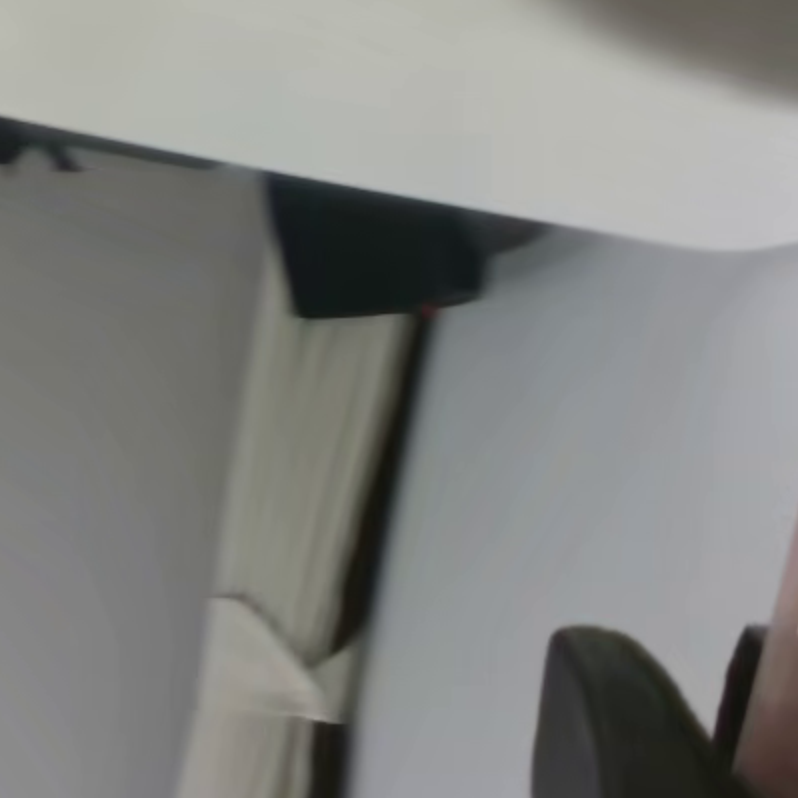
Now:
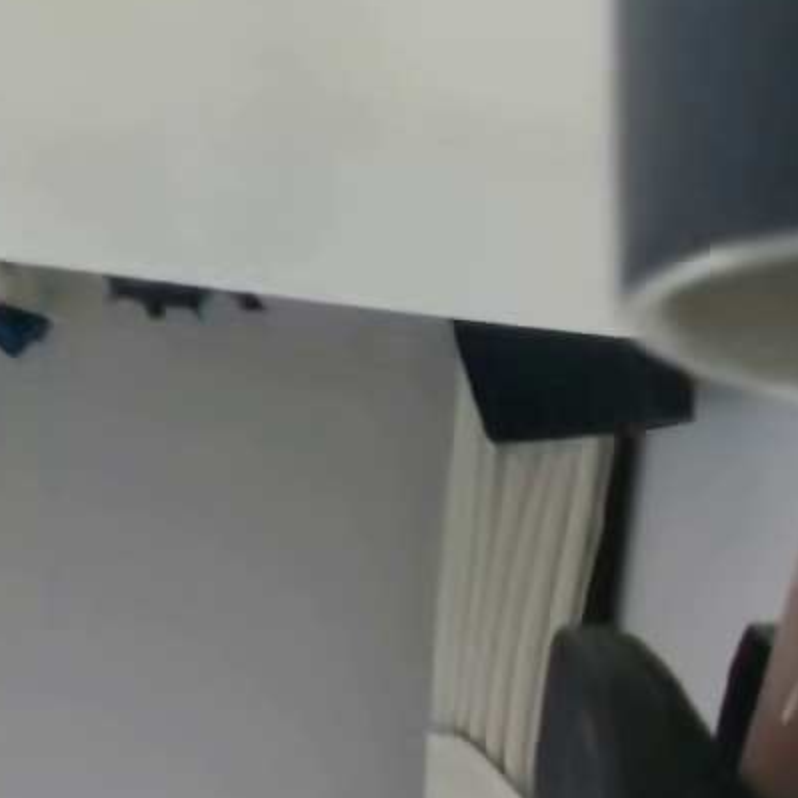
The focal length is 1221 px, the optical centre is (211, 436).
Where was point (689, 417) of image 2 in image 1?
[480, 295]
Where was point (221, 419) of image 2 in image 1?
[26, 282]
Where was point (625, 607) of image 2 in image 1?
[407, 481]
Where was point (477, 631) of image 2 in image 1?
[268, 502]
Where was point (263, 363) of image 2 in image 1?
[72, 227]
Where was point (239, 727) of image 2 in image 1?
[31, 592]
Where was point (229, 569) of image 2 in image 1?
[28, 435]
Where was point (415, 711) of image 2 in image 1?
[205, 579]
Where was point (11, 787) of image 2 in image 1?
out of view
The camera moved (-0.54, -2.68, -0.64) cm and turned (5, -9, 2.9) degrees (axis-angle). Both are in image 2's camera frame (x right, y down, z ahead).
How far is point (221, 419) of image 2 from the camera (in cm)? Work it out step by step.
Same point in image 1: (26, 282)
Lens distortion: small
Corrected for the turn = (26, 282) rotated by (-5, 9, -2.9) degrees = (215, 395)
Parallax in y = 395 − 419 = -24 px
Pixels from centre = 395 − 436 = -41 px
Depth = (focal length × move down − pixels from centre × move ahead) / parallax = (1221 × (-2.68) − (-41) × (-0.64)) / (-24) = (-3272.28 − 26.24) / (-24) = -3298.52 / (-24) = 137.4 cm
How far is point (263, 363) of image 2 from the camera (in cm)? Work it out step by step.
Same point in image 1: (72, 227)
Lens distortion: small
Corrected for the turn = (72, 227) rotated by (-5, 9, -2.9) degrees = (257, 339)
Parallax in y = 339 − 363 = -24 px
Pixels from centre = 339 − 436 = -97 px
Depth = (focal length × move down − pixels from centre × move ahead) / parallax = (1221 × (-2.68) − (-97) × (-0.64)) / (-24) = (-3272.28 − 62.08) / (-24) = -3334.36 / (-24) = 138.9 cm
